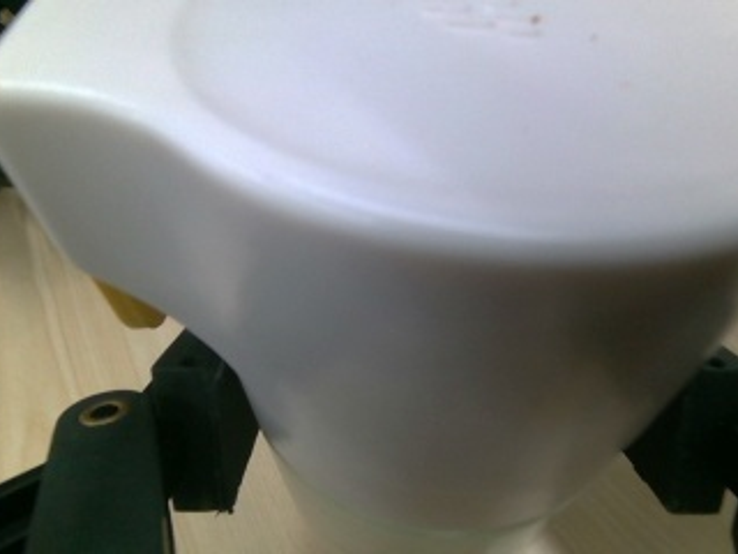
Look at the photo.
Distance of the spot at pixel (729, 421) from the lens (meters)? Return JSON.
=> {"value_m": 0.070}
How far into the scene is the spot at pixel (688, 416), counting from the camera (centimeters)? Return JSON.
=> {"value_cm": 7.0}
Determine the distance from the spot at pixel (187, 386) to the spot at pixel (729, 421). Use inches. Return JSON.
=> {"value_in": 3.0}
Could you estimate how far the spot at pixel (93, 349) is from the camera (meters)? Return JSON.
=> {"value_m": 0.183}
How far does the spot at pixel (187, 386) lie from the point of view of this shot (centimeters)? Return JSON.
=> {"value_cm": 7.0}
